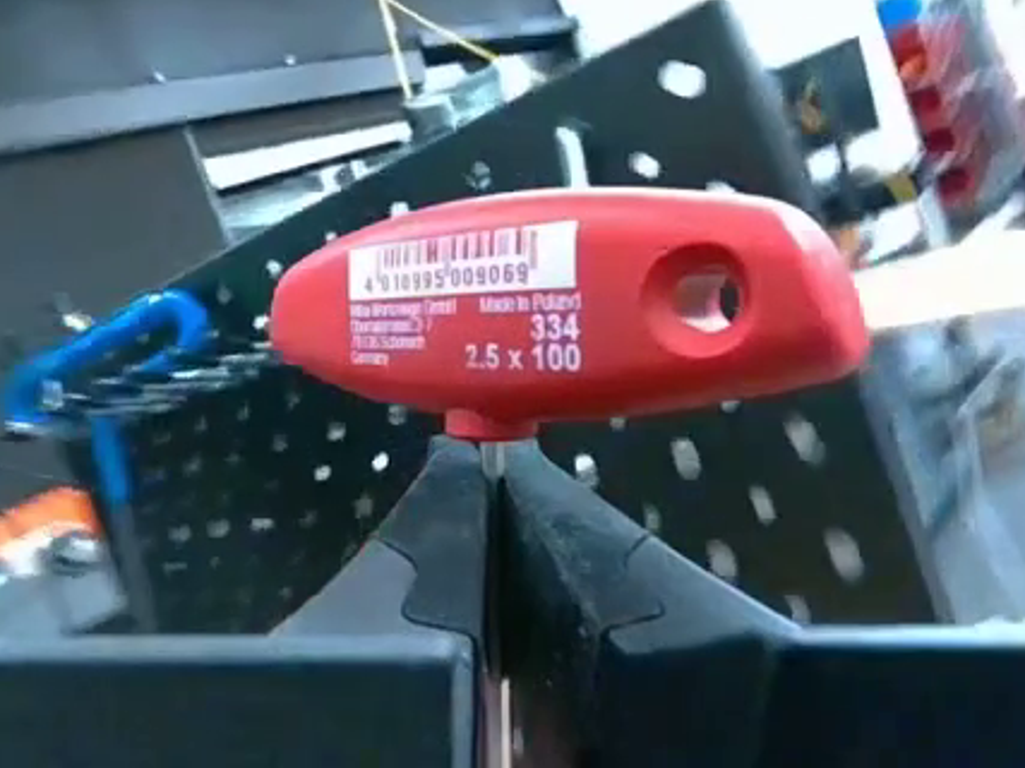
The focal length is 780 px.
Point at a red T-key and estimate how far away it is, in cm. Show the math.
Position in the image: (572, 310)
Edges: (544, 190), (583, 417)
Size in the image = √((583 − 544)² + (417 − 190)²) = 230 px
Actual size ≈ 2.6 cm
Depth = focal length × actual size ÷ size in the image = 780 × 2.6 ÷ 230 = 8.8 cm
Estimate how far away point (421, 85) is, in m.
4.08
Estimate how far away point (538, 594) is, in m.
0.08
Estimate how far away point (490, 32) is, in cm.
418.7
